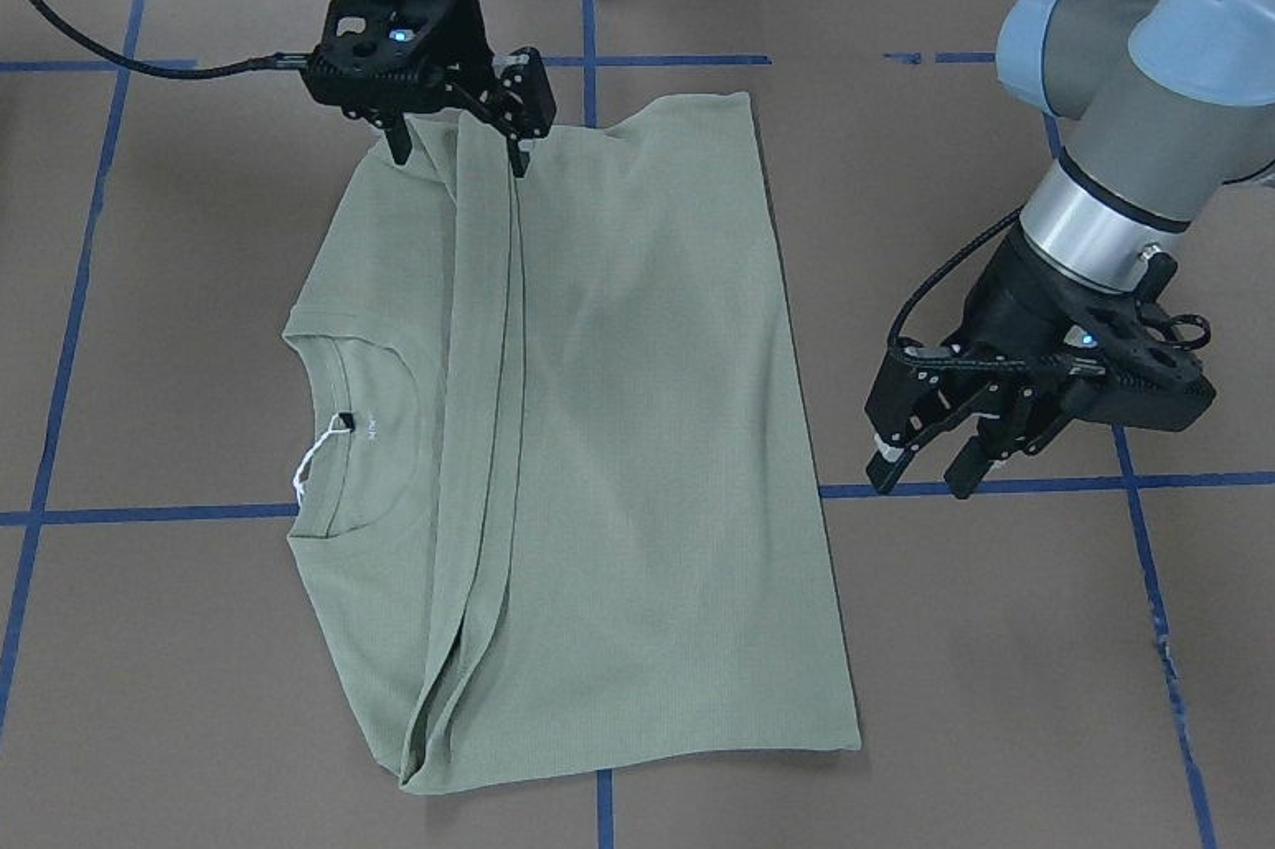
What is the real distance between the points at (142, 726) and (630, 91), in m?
0.612
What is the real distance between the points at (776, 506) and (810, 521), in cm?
2.7
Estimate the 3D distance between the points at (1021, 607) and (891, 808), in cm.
17.0
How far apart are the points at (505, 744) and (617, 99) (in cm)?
53.3
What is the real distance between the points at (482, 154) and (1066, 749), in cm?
62.5
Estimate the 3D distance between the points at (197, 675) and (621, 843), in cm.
30.8
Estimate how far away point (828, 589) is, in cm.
80.6
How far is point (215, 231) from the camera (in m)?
0.917
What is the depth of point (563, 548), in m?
0.811
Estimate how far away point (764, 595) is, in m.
0.789
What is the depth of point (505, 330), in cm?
87.9
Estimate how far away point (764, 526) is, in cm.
81.3
